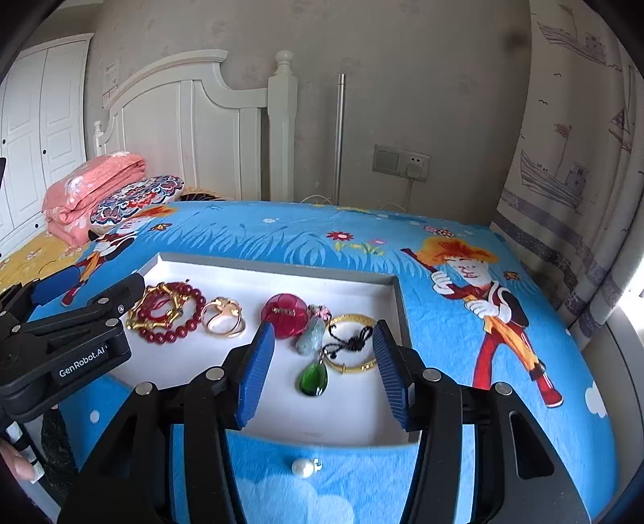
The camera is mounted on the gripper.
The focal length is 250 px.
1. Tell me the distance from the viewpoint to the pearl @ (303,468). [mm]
115 millimetres
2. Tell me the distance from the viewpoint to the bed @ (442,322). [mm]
238 millimetres
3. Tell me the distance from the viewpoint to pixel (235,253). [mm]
328 millimetres
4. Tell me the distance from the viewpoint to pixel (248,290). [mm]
256 millimetres
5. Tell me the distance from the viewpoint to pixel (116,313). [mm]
104 millimetres
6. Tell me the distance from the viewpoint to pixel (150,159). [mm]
916 millimetres
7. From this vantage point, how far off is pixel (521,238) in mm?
398 millimetres
